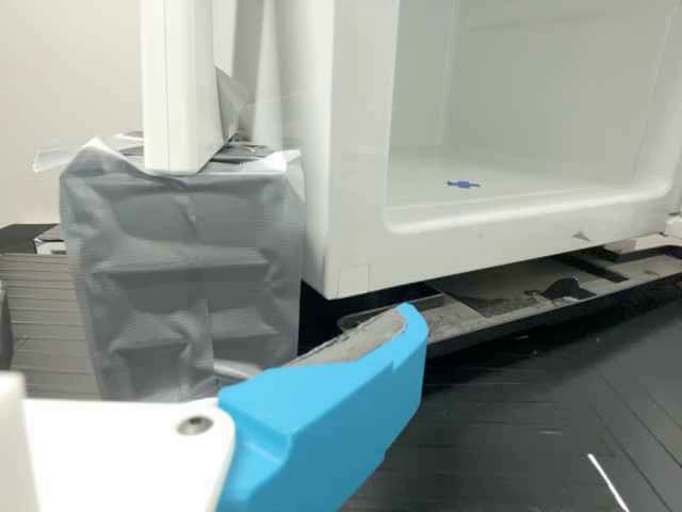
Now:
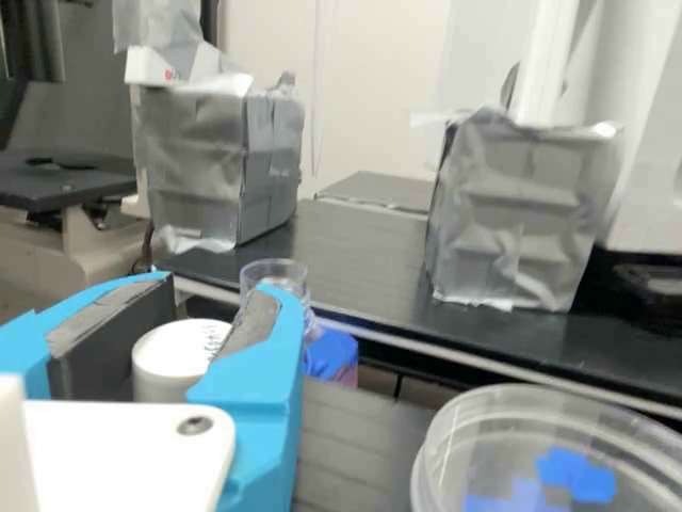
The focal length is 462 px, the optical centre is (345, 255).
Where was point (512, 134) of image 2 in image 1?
[144, 185]
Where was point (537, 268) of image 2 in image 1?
[239, 348]
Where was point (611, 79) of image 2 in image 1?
[292, 87]
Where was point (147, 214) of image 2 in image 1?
out of view
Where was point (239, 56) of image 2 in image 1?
out of view
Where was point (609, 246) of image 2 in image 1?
[328, 296]
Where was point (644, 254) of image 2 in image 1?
[373, 293]
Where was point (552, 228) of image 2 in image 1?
[244, 296]
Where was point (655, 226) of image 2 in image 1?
[376, 261]
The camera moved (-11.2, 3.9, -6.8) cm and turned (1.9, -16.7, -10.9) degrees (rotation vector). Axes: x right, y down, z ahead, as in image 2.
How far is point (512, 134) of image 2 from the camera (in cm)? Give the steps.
Same point in image 1: (144, 185)
Lens distortion: small
Corrected for the turn = (144, 185) rotated by (-1.9, 16.7, 10.9) degrees = (303, 183)
Disparity in x = 303 - 512 = -209 px
Pixels from centre = 303 - 345 = -42 px
Depth = (focal length * move right - pixels from centre * move ahead) / disparity = (462 * (-11.2) - (-42) * (-6.8)) / (-209) = (-5174.4 - 285.6) / (-209) = -5460 / (-209) = 26.1 cm
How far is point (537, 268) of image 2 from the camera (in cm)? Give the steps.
Same point in image 1: (239, 348)
Lens distortion: small
Corrected for the turn = (239, 348) rotated by (-1.9, 16.7, 10.9) degrees = (358, 353)
Disparity in x = 358 - 537 = -179 px
Pixels from centre = 358 - 345 = 13 px
Depth = (focal length * move right - pixels from centre * move ahead) / disparity = (462 * (-11.2) - 13 * (-6.8)) / (-179) = (-5174.4 - (-88.4)) / (-179) = -5086 / (-179) = 28.4 cm
